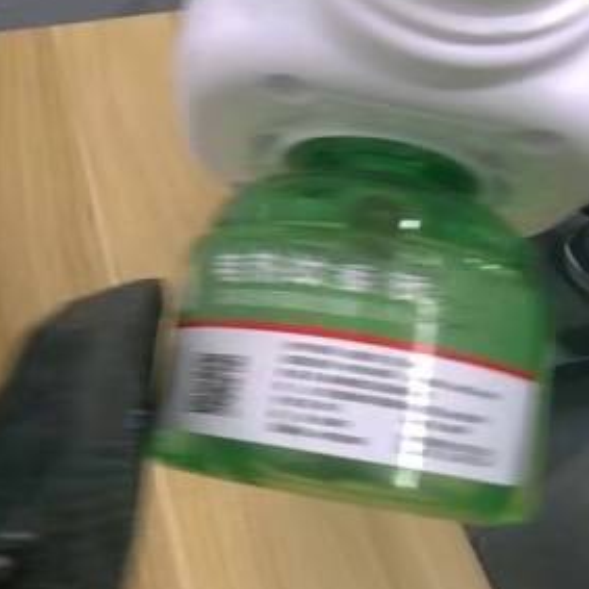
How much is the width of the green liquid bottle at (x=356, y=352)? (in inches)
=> Approximately 1.5 in.
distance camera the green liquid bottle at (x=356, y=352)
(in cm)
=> Approximately 7.4 cm.
